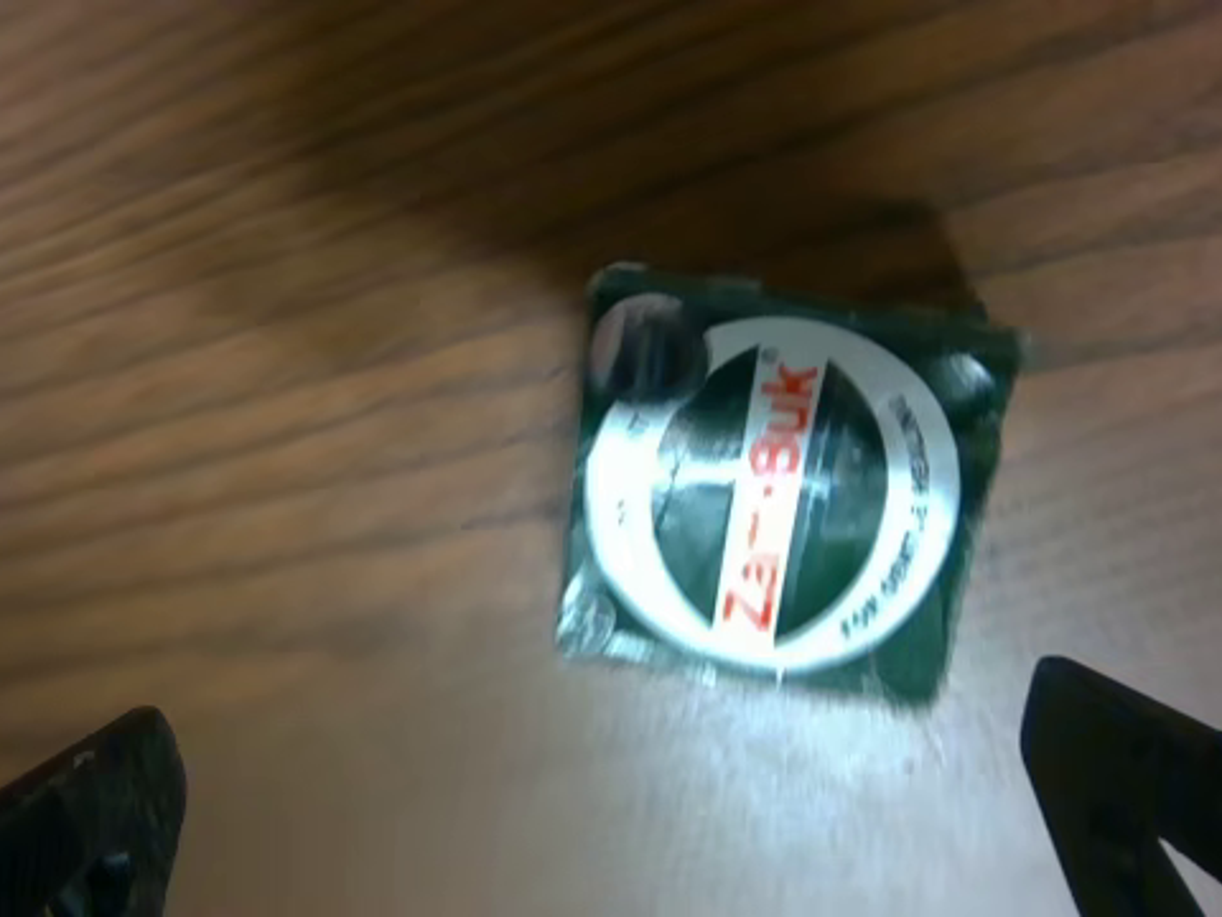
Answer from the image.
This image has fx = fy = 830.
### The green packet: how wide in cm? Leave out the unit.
5.9

